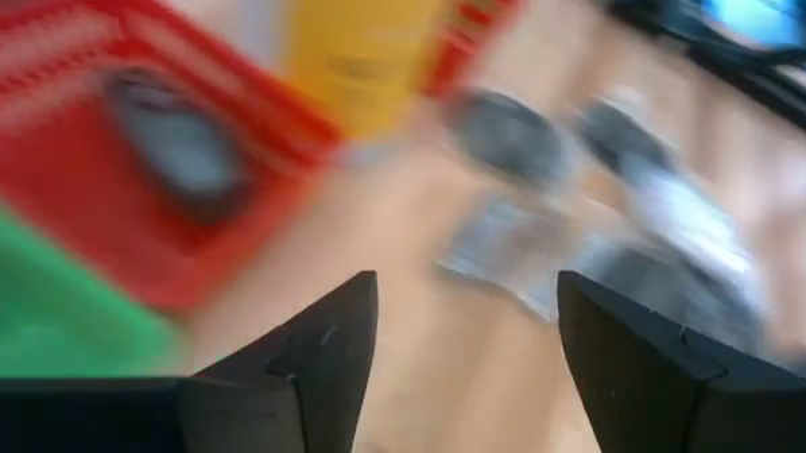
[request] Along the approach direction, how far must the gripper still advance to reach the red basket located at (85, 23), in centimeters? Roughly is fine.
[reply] 14
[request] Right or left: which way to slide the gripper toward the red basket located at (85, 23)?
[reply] left
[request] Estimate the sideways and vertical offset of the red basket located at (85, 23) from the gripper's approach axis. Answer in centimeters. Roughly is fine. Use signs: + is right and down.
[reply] (-18, -7)
